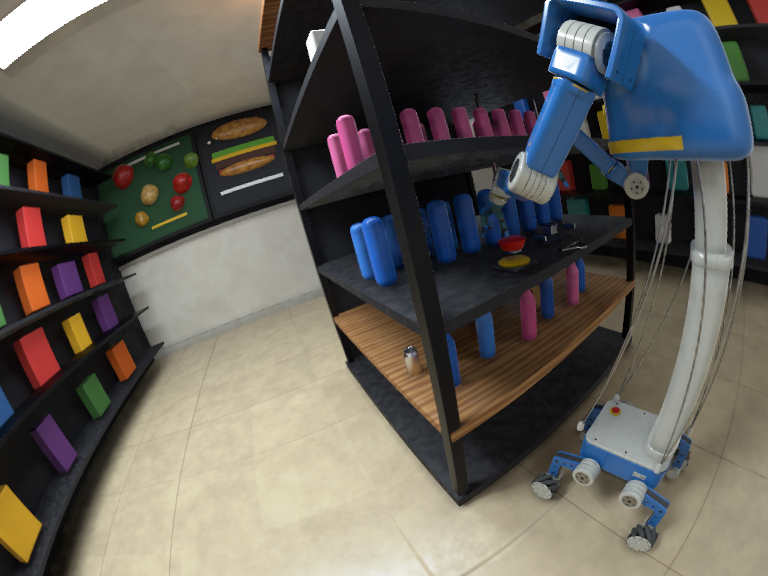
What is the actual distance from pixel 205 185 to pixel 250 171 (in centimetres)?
70.3

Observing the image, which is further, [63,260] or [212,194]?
[212,194]

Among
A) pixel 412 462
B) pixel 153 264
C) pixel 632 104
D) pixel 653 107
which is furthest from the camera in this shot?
pixel 153 264

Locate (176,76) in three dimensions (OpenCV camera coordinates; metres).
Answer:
(-2.168, -2.210, 1.919)

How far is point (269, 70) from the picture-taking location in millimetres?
1454

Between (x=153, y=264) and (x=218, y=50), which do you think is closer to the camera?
(x=218, y=50)

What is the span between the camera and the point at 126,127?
2246mm

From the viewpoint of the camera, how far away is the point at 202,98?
2642mm

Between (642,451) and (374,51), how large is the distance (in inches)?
54.74

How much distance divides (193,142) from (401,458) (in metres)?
4.57

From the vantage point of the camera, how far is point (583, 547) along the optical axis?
1.860 feet

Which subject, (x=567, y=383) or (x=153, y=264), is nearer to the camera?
(x=567, y=383)

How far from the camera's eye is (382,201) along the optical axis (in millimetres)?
2163

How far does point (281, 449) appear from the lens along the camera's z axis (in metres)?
1.52

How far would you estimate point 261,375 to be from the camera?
2.49 meters

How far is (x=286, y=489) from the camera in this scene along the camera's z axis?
3.987 feet

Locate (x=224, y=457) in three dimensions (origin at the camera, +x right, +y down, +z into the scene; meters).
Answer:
(-1.046, 1.112, 1.488)

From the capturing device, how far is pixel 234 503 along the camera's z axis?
3.690 ft

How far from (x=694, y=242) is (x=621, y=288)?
3.672ft

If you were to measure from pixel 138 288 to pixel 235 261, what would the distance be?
5.619 feet

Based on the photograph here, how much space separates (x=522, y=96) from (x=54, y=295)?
4.32 metres

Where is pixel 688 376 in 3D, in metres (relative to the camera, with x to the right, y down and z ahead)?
(0.778, 0.226, 0.425)

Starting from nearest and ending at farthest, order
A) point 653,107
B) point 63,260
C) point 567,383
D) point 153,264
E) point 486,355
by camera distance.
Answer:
point 653,107 → point 486,355 → point 567,383 → point 63,260 → point 153,264
